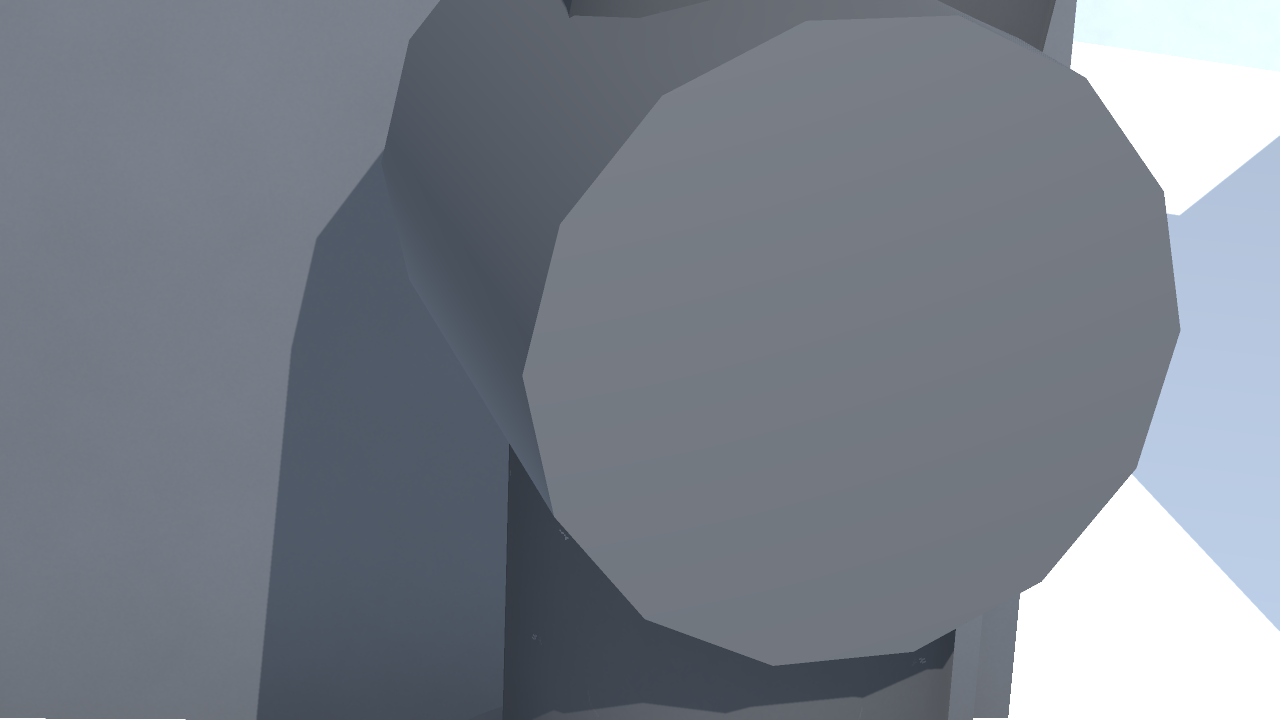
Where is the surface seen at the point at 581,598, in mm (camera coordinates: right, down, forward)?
(-9, 37, 425)

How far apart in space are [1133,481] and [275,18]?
30.1 centimetres

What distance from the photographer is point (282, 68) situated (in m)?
0.532

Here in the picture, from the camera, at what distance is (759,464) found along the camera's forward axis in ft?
1.273

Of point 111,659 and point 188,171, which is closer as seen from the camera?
point 188,171

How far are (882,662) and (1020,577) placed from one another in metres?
0.032

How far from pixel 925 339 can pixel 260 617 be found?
22.7 centimetres

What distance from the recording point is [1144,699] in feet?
1.987

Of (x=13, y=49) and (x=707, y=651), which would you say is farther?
(x=13, y=49)

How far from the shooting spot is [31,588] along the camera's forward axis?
0.566 meters

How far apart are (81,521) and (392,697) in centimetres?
7.6

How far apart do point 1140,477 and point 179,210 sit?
0.990 ft

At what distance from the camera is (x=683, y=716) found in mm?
423

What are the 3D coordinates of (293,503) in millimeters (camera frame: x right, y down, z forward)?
(-72, 30, 563)

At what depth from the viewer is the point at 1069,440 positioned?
1.314 ft

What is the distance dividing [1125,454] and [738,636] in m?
0.064

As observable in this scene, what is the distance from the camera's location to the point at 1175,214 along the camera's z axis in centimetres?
96.6

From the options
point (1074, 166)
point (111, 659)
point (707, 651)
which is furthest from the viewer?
point (111, 659)

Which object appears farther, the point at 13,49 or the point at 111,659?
the point at 111,659

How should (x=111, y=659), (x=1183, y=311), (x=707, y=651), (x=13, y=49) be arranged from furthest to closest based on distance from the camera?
1. (x=1183, y=311)
2. (x=111, y=659)
3. (x=13, y=49)
4. (x=707, y=651)

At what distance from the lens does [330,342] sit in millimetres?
552

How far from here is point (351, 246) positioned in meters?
0.545

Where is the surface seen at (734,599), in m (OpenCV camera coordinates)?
(0.014, 0.035, 0.394)
